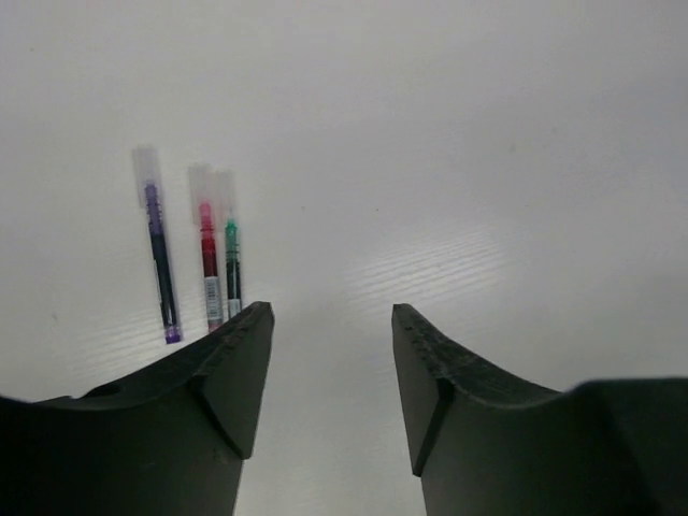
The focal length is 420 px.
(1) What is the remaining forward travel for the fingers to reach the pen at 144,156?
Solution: Around 16.6 cm.
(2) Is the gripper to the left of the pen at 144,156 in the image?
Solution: No.
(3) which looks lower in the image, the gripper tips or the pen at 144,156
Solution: The gripper tips.
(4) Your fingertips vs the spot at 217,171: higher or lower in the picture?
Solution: Lower.
